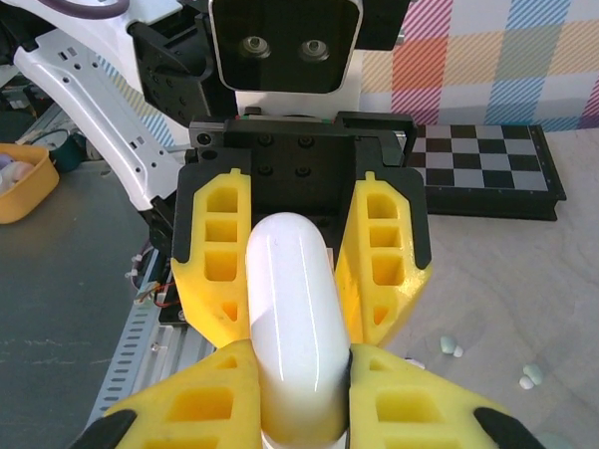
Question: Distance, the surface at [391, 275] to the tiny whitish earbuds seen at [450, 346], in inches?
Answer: 13.5

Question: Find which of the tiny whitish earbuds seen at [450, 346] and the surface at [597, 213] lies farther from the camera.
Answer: surface at [597, 213]

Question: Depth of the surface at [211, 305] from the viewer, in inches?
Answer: 4.8

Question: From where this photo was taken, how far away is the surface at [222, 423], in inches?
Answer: 2.4

